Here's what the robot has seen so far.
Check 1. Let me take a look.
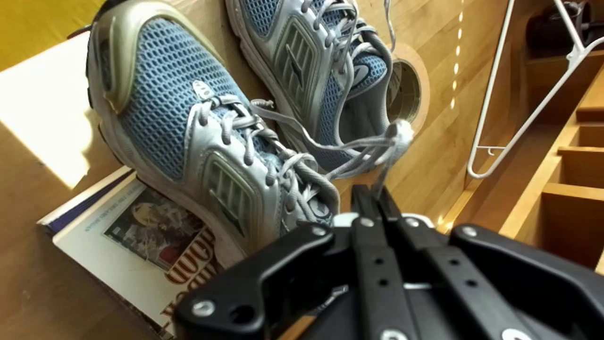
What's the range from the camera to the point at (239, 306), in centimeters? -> Around 8.7 cm.
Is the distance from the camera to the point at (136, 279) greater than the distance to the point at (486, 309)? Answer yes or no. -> Yes.
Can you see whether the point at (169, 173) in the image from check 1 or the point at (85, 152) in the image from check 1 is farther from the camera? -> The point at (85, 152) in the image from check 1.
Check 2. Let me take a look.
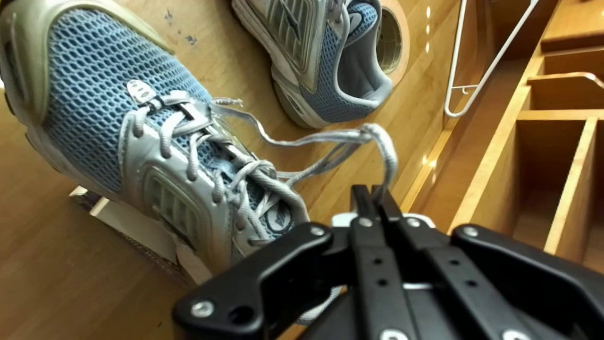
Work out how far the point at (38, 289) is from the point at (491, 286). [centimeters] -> Around 30.5 cm.
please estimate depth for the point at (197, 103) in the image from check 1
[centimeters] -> Around 19.2 cm.
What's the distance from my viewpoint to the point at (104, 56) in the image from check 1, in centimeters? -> Around 17.8 cm.
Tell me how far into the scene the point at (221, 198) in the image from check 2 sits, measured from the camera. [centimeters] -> Around 18.1 cm.
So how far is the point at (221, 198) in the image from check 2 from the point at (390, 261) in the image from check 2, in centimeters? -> Around 10.8 cm.
